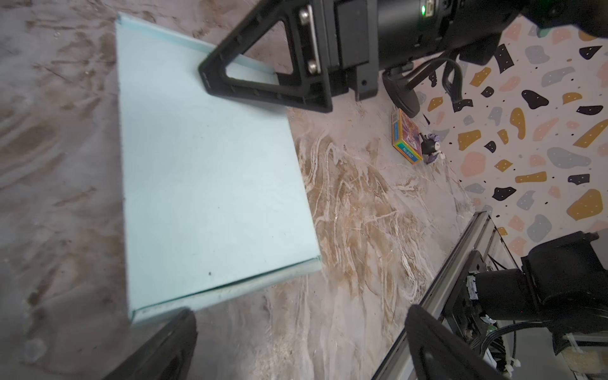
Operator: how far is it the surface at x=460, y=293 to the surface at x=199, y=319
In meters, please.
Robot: 0.347 meters
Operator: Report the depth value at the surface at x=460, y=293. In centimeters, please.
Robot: 30.7 centimeters
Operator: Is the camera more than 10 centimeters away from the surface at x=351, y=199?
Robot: Yes
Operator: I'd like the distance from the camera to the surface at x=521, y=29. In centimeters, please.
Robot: 46.0 centimeters
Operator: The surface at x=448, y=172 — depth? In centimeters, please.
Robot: 49.9 centimeters
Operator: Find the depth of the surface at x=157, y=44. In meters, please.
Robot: 0.131 meters
